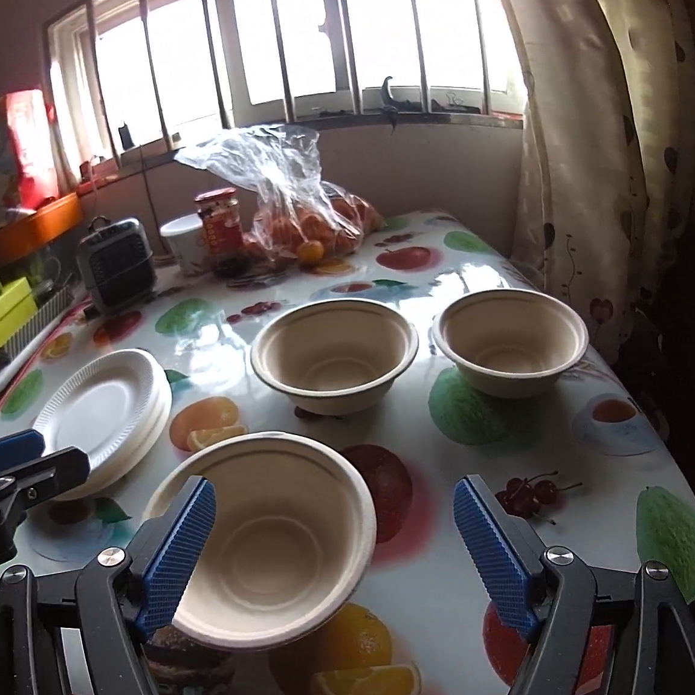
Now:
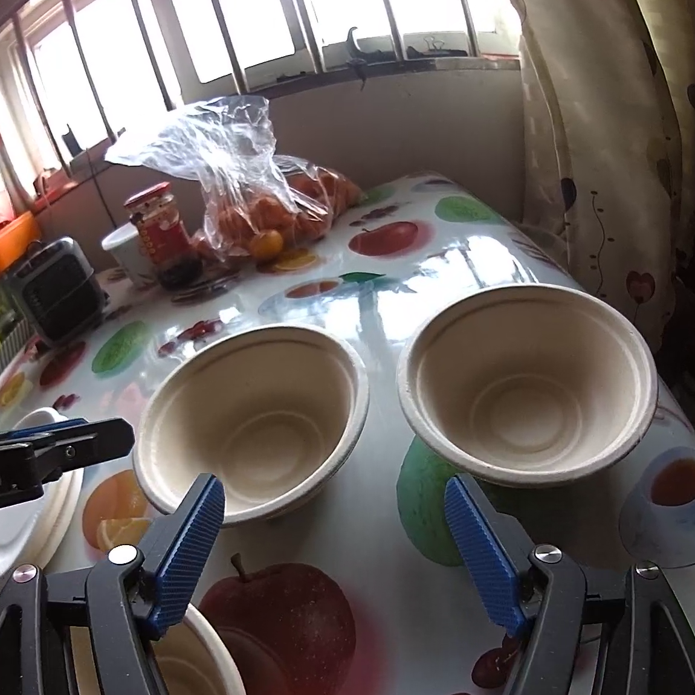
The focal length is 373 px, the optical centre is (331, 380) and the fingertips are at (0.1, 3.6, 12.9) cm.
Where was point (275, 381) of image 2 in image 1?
[343, 336]
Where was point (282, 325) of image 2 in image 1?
[351, 299]
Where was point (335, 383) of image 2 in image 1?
[389, 340]
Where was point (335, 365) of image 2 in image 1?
[392, 326]
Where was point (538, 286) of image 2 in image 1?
[518, 290]
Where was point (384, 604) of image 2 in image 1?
[428, 468]
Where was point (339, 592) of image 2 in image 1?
[398, 459]
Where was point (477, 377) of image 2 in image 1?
[477, 344]
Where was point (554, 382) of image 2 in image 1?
[526, 350]
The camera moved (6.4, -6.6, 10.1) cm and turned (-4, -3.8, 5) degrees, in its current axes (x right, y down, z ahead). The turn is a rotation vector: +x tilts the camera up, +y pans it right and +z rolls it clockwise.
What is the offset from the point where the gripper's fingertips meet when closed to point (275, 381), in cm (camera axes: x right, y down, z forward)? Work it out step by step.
Same point in image 1: (343, 336)
Lens distortion: small
With the camera's turn undone = (343, 336) rotated by (4, 3.8, -5) degrees = (363, 307)
Parallax in x = 363 − 275 = 88 px
Pixels from centre = 363 − 331 = 32 px
Depth = (focal length × move right − pixels from centre × move ahead) / parallax = (373 × 6.4 − 32 × 10.1) / 88 = (2387.2 − 323.2) / 88 = 2064 / 88 = 23.5 cm
Right of the camera = (x − centre x) × depth / focal length = (275 − 331) × 23.5 / 373 = -3.5 cm
Down from the camera = (y − centre y) × depth / focal length = (381 − 380) × 23.5 / 373 = 0.1 cm
From the fingertips = (right, down, depth) − fingertips = (-3.5, 0.1, 23.5) − (0.1, 3.6, 12.9) = (-3.6, -3.5, 10.6) cm
Between the fingers? no
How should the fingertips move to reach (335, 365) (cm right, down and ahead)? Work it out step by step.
Same point in image 1: (392, 326)
Lens distortion: small
With the camera's turn undone = (392, 326) rotated by (4, 3.8, -5) degrees = (412, 292)
Parallax in x = 412 − 335 = 77 px
Pixels from centre = 412 − 331 = 81 px
Depth = (focal length × move right − pixels from centre × move ahead) / parallax = (373 × 6.4 − 81 × 10.1) / 77 = (2387.2 − 818.1) / 77 = 1569.1 / 77 = 20.4 cm
Right of the camera = (x − centre x) × depth / focal length = (335 − 331) × 20.4 / 373 = 0.2 cm
Down from the camera = (y − centre y) × depth / focal length = (365 − 380) × 20.4 / 373 = -0.8 cm
From the fingertips = (right, down, depth) − fingertips = (0.2, -0.8, 20.4) − (0.1, 3.6, 12.9) = (0.1, -4.4, 7.5) cm
Between the fingers? no
